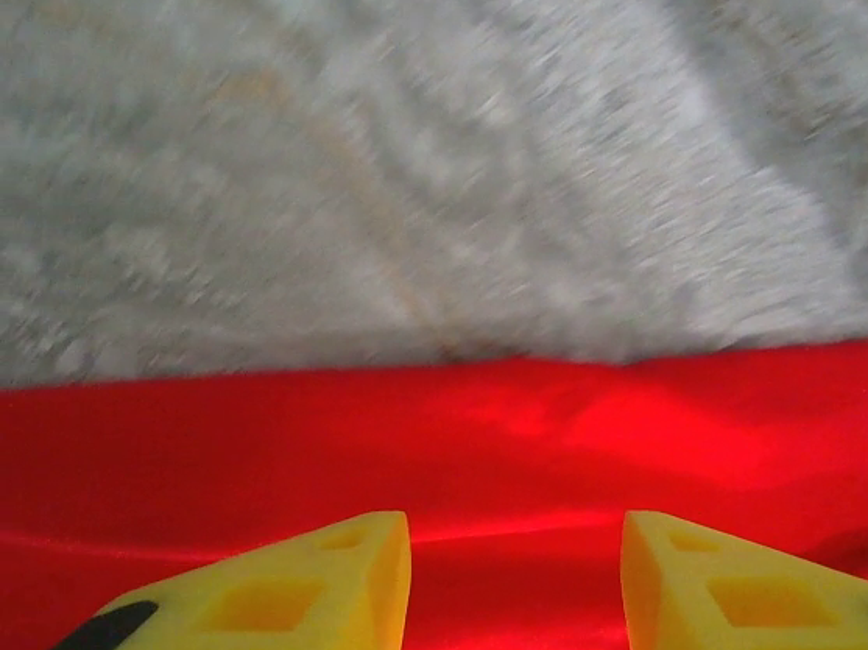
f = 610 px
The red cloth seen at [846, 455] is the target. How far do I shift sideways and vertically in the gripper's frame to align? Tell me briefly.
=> Go 0.127 m to the right and 0.076 m down.
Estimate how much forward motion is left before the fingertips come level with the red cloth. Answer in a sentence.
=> The fingertips would come level with the red cloth after a forward move of 0.118 m.
